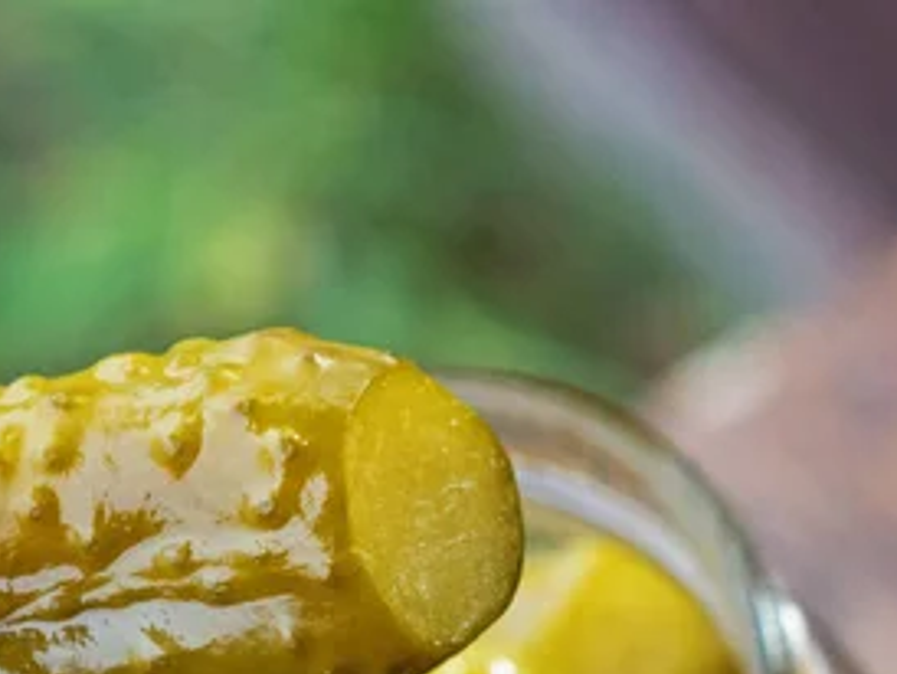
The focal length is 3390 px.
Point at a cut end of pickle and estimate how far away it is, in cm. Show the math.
Pixel: (430, 508)
Edge pixels: (397, 368), (463, 642)
Size in the image = sqrt((463 - 397)^2 + (642 - 368)^2) = 282 px
Real size: about 2.0 cm
Distance = focal length * real size / size in the image = 3390 * 2.0 / 282 = 24.0 cm
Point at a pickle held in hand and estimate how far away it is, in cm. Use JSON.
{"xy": [135, 580], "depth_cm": 23.9}
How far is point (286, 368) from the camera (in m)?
0.238
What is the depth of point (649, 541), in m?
0.318
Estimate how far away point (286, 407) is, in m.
0.236
